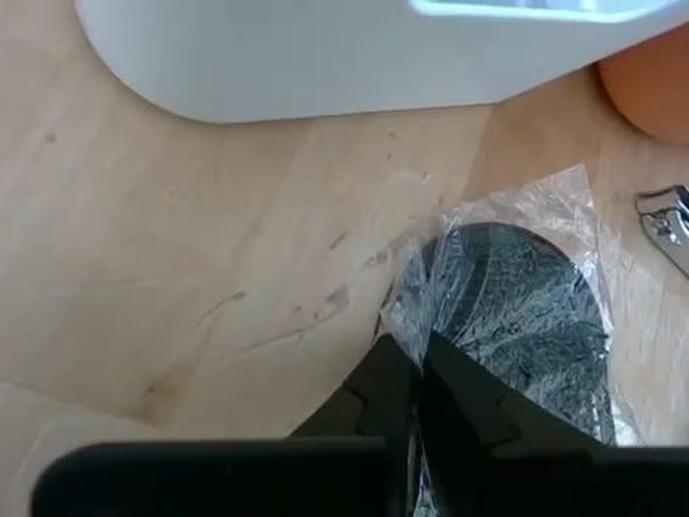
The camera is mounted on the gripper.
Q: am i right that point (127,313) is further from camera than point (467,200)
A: Nope
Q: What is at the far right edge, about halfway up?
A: It is a small shiny metal item that looks like part of a nail clipper.
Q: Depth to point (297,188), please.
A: The range from the camera to point (297,188) is 10.7 cm.
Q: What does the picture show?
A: A black gripper is at a dark round object in clear plastic wrap on a worn wooden surface, with a pale grey or white object, an orange-brown item and a shiny metal item nearby.
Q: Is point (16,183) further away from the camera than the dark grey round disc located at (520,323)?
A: Nope
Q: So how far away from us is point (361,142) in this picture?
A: Point (361,142) has a depth from the camera of 11.5 cm.
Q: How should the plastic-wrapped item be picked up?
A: Gently, gripping the loose plastic securely.
